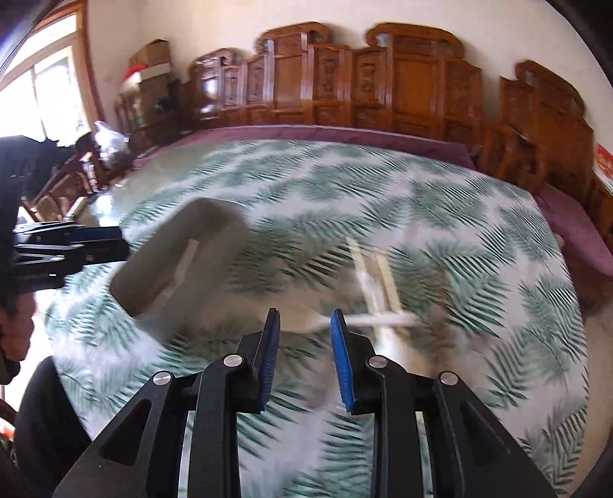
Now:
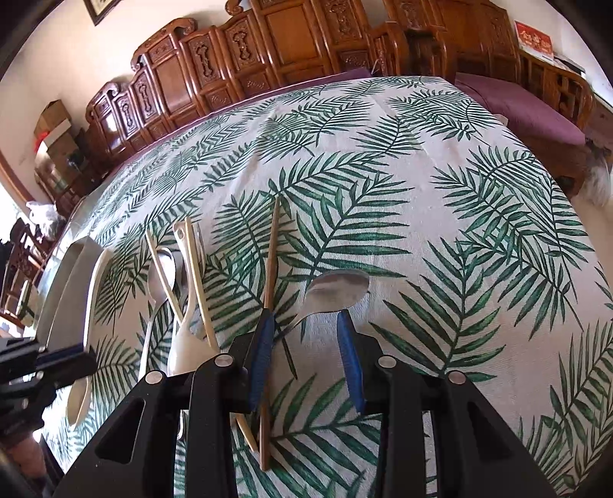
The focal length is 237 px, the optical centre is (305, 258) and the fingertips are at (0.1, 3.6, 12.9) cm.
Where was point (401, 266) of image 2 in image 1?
[499, 332]
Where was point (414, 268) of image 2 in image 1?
[504, 335]
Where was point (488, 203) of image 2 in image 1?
[541, 311]
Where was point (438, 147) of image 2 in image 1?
[524, 264]
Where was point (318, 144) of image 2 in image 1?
[455, 229]
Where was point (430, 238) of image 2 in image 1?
[513, 321]
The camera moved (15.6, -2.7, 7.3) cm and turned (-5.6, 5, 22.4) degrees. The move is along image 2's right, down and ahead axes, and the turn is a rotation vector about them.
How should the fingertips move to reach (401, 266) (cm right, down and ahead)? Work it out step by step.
In image 1: (499, 332)
Lens distortion: too large to triangulate
Depth by eye: about 14.0 cm
Right of the camera: about 6.0 cm
Down from the camera: about 0.5 cm
From the fingertips = (right, down, depth) - fingertips = (6.0, 0.5, 14.0) - (0.1, 3.6, 12.9) = (5.9, -3.1, 1.1) cm
Between the fingers? no
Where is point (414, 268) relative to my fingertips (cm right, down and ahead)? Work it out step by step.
In image 1: (504, 335)
Lens distortion: too large to triangulate
Depth by eye: about 13.6 cm
Right of the camera: about 6.8 cm
Down from the camera: about 0.6 cm
From the fingertips = (right, down, depth) - fingertips = (6.8, 0.6, 13.6) - (0.1, 3.6, 12.9) = (6.7, -3.0, 0.7) cm
Between the fingers? no
